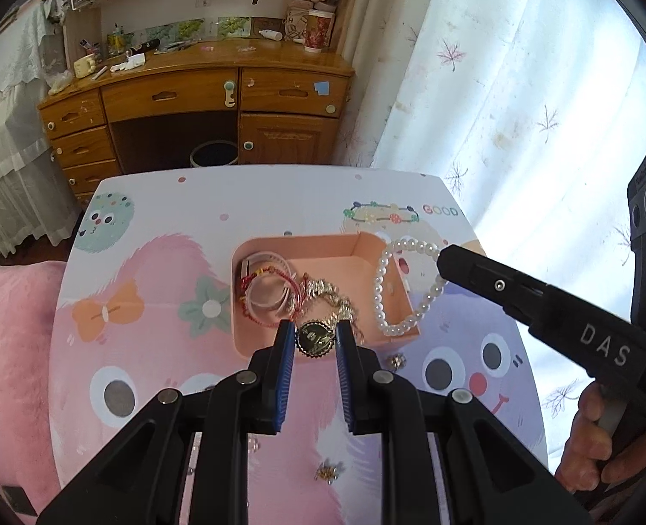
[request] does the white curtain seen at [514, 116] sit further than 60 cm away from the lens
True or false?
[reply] False.
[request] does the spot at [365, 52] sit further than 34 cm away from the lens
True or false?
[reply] True.
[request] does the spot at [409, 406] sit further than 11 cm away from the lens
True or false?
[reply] False.
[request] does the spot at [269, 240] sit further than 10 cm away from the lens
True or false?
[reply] True.
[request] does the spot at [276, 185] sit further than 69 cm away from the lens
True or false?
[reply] False.
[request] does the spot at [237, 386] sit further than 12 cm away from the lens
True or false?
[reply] False.
